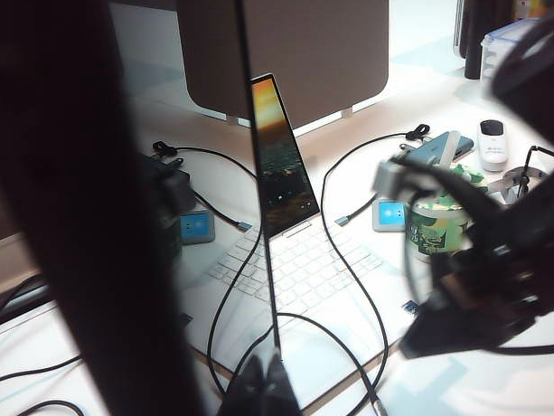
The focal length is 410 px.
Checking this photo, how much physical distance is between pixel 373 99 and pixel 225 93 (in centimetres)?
35.6

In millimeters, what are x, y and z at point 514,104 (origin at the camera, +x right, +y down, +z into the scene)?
(114, -50, 194)

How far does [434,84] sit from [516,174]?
0.391 m

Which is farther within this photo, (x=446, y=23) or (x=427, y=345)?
(x=446, y=23)

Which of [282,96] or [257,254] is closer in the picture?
[257,254]

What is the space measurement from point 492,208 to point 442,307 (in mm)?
69

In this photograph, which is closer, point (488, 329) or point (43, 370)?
point (488, 329)

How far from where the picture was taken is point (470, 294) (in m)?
0.242

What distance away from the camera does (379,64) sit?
785 millimetres

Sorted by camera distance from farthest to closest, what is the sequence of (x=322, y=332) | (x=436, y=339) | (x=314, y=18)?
1. (x=314, y=18)
2. (x=322, y=332)
3. (x=436, y=339)

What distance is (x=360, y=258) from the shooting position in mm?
486

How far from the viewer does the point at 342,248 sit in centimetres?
50.5

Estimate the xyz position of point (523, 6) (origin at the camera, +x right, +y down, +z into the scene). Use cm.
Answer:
(49.4, -40.3, 80.8)

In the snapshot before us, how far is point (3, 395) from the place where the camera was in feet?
1.384

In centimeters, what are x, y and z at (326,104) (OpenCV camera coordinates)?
(9.3, -19.3, 76.1)

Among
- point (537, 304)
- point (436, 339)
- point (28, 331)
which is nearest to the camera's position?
point (537, 304)

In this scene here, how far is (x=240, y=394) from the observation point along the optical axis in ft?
0.280

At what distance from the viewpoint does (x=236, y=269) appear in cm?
49.7

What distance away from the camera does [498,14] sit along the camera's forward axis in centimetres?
81.0

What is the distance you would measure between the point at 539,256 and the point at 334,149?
20.57 inches

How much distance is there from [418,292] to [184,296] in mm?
261

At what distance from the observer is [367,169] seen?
2.133 feet

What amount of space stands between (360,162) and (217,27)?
0.982 feet
